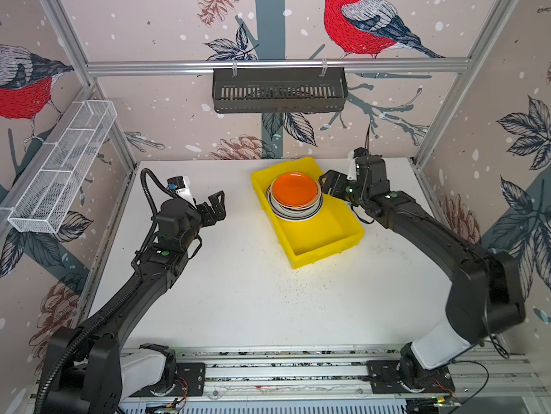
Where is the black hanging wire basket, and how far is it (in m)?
(237, 90), 0.969 m
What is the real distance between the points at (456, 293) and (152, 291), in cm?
51.2
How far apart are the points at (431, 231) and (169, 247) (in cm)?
52.0
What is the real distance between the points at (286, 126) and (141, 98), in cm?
54.1
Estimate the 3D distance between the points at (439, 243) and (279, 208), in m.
0.577
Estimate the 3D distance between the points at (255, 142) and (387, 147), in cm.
54.3
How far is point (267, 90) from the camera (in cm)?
109.6
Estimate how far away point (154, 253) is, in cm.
62.5
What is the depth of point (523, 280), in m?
0.774
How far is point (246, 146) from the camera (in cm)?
124.7
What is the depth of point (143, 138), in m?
1.209
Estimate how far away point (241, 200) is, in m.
1.095
